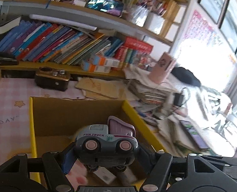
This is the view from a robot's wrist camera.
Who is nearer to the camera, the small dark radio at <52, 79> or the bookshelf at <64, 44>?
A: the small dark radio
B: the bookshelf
A: the small dark radio
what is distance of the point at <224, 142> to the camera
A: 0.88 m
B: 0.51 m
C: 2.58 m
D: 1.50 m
D: 1.50 m
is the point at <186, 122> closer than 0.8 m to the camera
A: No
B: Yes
B: Yes
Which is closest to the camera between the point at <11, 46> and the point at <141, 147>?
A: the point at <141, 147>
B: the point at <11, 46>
A: the point at <141, 147>
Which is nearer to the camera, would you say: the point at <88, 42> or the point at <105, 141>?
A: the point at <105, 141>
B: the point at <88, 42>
A: the point at <105, 141>
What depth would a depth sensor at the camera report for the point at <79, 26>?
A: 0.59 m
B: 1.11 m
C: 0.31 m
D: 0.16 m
A: 0.59 m
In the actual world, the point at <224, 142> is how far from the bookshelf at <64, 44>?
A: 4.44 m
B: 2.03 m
B: 2.03 m
